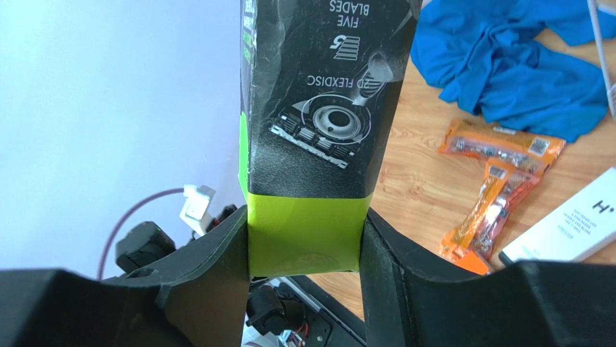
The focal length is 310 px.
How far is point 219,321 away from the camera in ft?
0.283

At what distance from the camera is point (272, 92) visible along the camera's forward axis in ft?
0.300

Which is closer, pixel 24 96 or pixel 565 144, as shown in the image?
pixel 565 144

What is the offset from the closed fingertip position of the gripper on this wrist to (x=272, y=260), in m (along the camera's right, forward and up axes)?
(-0.012, -0.028, -0.018)

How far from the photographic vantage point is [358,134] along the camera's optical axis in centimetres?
10.0

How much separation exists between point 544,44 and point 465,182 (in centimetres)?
25.8

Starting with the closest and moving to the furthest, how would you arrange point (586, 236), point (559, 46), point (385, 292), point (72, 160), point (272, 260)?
1. point (385, 292)
2. point (272, 260)
3. point (586, 236)
4. point (559, 46)
5. point (72, 160)

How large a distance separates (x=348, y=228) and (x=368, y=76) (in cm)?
5.5

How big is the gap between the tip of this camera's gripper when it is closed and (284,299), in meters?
0.624

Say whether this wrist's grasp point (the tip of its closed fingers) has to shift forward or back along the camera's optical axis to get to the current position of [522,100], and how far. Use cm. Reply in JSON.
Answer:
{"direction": "forward", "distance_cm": 31.1}

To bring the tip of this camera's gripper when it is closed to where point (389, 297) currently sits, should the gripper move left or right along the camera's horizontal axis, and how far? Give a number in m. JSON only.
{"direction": "right", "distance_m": 0.023}

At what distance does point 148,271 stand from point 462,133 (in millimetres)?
577

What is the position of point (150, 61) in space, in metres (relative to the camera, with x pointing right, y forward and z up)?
(-0.351, 0.707, 0.254)

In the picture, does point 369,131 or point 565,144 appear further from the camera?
point 565,144

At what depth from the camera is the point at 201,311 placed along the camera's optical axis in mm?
72

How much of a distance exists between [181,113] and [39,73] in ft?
0.910

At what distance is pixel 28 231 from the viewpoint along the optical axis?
2.171ft

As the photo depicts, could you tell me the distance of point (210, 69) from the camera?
0.783 metres

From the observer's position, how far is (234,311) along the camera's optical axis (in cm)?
10.3

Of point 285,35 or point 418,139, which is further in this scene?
point 418,139

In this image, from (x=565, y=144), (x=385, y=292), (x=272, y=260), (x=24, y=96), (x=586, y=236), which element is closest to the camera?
(x=385, y=292)

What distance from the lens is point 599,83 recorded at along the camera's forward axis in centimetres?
41.7

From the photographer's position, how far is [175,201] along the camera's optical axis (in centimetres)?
81.6

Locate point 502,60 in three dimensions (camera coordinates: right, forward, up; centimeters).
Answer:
(32.9, 50.9, 18.4)

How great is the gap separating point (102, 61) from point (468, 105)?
73.5 centimetres

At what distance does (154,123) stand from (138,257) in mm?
418

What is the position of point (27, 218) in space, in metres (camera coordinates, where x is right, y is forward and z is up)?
(-0.590, 0.656, -0.099)
